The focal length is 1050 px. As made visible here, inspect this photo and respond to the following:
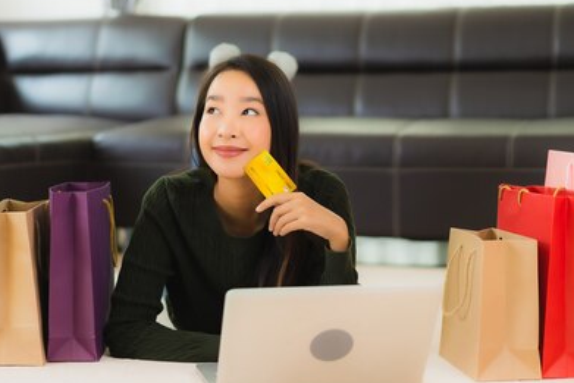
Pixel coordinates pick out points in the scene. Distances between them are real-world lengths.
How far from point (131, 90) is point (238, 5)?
767 mm

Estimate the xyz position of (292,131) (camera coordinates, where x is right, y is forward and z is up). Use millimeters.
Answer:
(9, 1663, 95)

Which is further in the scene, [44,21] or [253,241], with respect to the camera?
[44,21]

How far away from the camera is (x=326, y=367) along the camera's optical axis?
1.27 m

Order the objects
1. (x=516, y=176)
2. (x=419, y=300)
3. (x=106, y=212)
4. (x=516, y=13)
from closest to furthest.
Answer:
(x=419, y=300)
(x=106, y=212)
(x=516, y=176)
(x=516, y=13)

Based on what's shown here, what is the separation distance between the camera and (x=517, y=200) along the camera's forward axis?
60.4 inches

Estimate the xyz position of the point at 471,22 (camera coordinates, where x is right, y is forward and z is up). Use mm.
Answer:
(667, 3809, 610)

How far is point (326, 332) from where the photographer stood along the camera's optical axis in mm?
1265

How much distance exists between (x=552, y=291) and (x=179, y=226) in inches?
23.3

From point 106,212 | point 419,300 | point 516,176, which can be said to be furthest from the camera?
point 516,176

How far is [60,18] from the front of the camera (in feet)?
15.9

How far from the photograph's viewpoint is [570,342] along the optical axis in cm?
141

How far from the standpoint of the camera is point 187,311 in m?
1.77

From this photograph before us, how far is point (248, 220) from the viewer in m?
1.72

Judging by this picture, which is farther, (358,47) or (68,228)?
(358,47)

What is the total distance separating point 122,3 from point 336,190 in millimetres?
3314

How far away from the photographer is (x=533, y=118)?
12.1ft

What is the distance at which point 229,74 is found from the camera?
1649 millimetres

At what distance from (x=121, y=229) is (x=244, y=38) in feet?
3.00

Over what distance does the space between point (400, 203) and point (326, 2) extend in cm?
159

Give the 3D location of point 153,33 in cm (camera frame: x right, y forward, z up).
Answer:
(-54, 422, 64)

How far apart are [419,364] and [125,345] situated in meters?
0.45

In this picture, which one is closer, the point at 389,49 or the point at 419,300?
the point at 419,300
